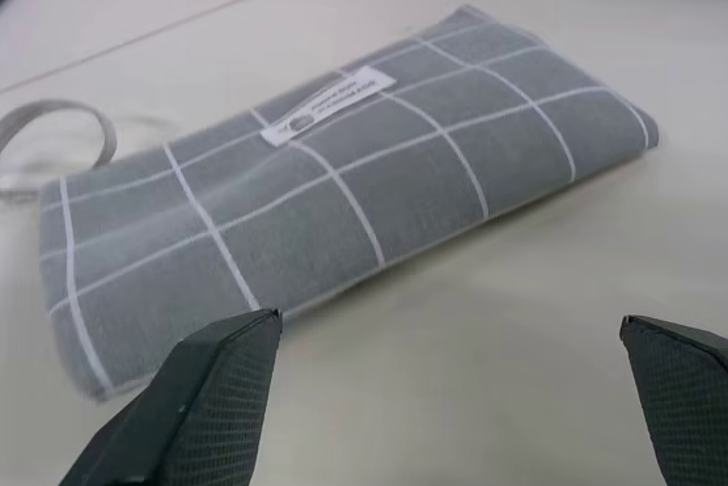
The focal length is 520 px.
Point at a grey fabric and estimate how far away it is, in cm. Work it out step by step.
Pixel: (199, 229)
Edge pixels: (48, 304), (587, 75)
Span in the image = sqrt((587 - 48)^2 + (304 - 75)^2) = 586 px
Real span ≈ 21.1 cm
Depth = focal length * real span / span in the image = 520 * 21.1 / 586 = 18.7 cm
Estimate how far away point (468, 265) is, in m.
0.19
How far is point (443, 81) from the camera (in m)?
0.21
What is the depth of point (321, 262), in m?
0.17
